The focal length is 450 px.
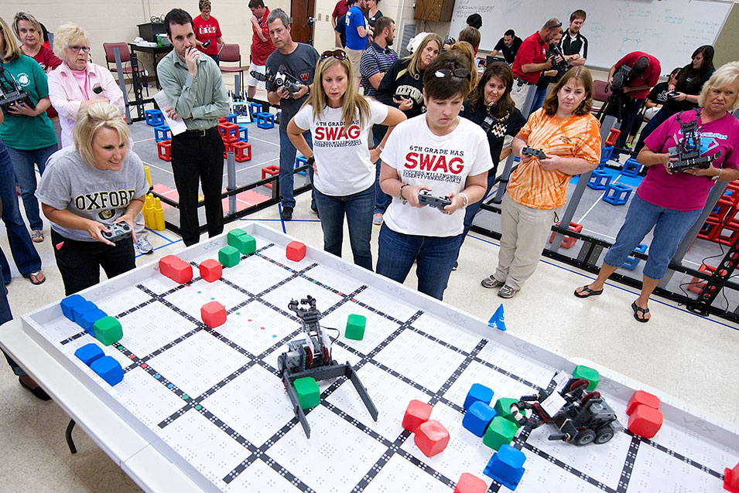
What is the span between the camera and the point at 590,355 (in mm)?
2578

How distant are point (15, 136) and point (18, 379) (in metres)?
1.53

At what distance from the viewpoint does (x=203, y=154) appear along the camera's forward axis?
2.58m

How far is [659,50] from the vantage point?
6.76 metres

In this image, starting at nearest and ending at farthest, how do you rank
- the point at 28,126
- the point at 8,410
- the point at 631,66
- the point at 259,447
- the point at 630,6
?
the point at 259,447 → the point at 8,410 → the point at 28,126 → the point at 631,66 → the point at 630,6

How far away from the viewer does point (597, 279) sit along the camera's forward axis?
3088 mm

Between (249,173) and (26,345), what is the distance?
10.8ft

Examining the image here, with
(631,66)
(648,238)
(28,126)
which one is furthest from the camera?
(631,66)

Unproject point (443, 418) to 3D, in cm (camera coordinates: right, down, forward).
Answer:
(22, 50, 130)

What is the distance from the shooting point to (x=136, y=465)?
1071 millimetres

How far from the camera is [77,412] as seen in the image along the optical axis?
3.88ft

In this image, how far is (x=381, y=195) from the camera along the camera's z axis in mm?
3754

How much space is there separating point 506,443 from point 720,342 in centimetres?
246

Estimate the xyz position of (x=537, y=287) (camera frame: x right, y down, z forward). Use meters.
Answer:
(1.20, 0.29, 3.17)

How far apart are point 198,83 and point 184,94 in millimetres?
109

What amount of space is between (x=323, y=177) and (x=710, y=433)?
1.78 metres

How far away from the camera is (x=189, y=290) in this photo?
1.72m

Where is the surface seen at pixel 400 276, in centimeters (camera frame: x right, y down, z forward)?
(14, 14, 203)

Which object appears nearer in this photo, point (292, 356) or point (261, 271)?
point (292, 356)

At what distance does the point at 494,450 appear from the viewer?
122 centimetres

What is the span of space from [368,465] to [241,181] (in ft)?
11.7

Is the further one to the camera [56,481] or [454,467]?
[56,481]
